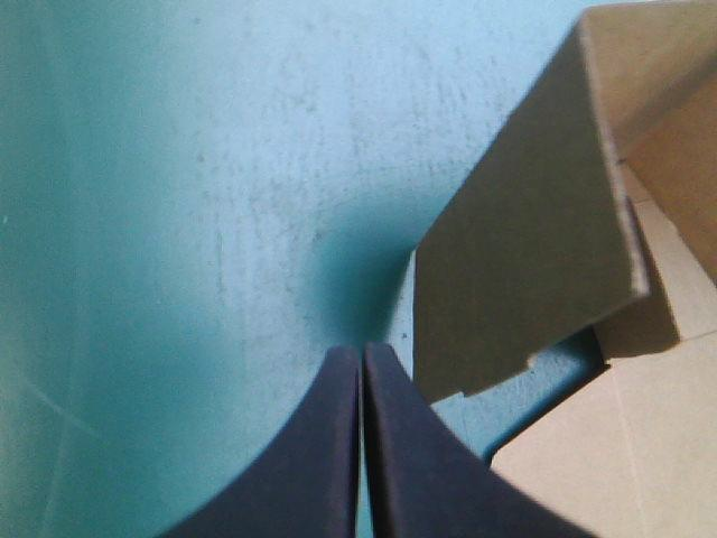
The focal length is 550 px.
Give me the depth of the point at (49, 415).
Answer:
Approx. 0.263 m.
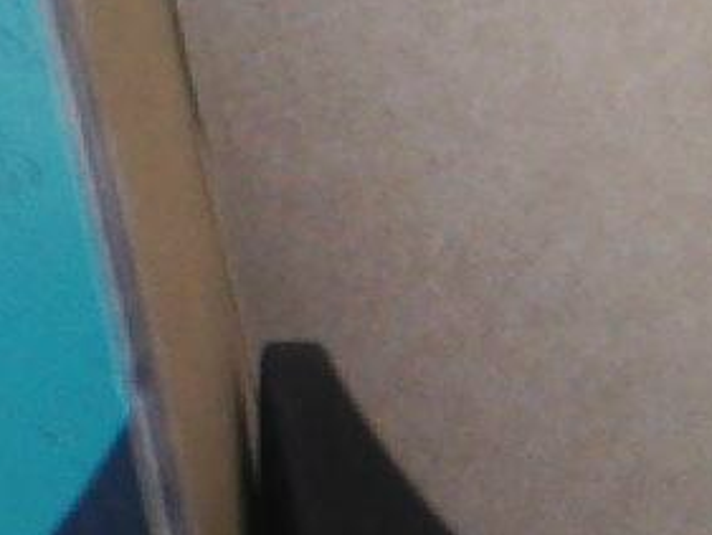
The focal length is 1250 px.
Give me the depth of the point at (439, 401).
Answer:
Approx. 0.288 m.
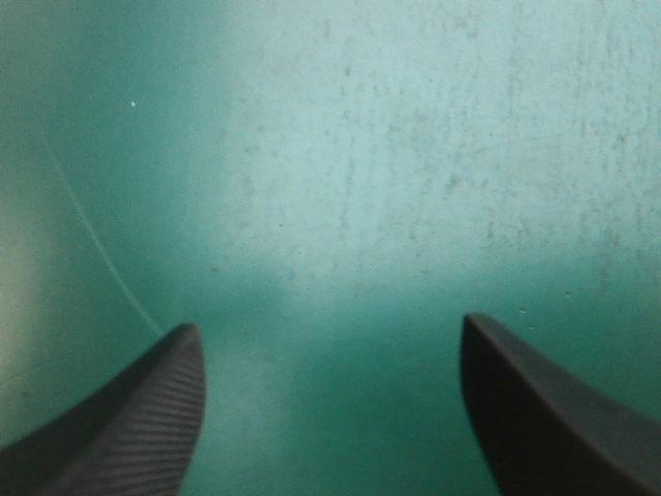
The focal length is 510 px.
Give me the depth of the point at (184, 285).
Answer:
Approx. 0.221 m.
